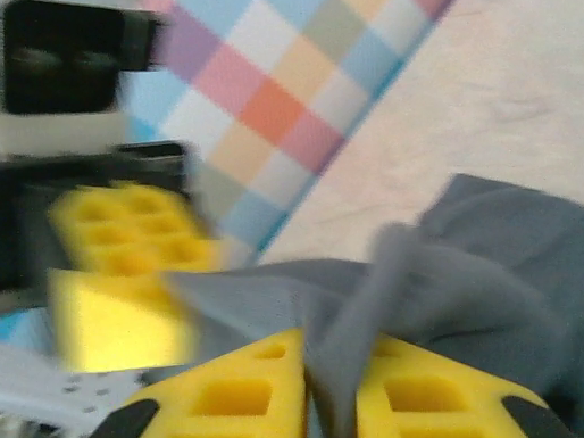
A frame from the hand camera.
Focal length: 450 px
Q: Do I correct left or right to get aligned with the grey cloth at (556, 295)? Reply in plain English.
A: In the photo, the grey cloth is found to the right of the gripper.
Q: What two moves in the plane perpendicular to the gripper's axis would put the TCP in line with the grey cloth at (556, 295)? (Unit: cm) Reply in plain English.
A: To center the grey cloth at (556, 295) on the tool axis, the gripper moves 16.7 centimeters right and 14.0 centimeters down.
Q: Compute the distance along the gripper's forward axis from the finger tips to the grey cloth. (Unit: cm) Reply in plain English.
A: Along the gripper's pointing direction, the grey cloth lies ahead of the fingertips by 18.3 centimeters.
